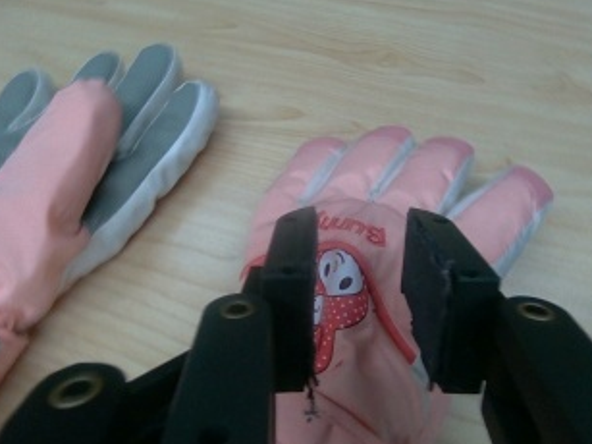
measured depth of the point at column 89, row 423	52 mm.
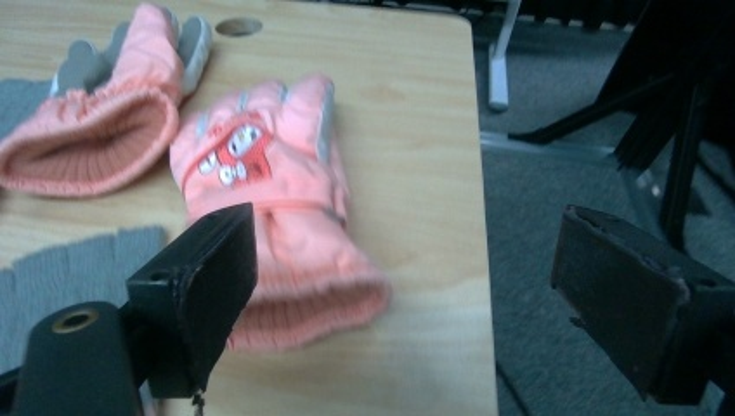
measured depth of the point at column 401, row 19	428 mm.
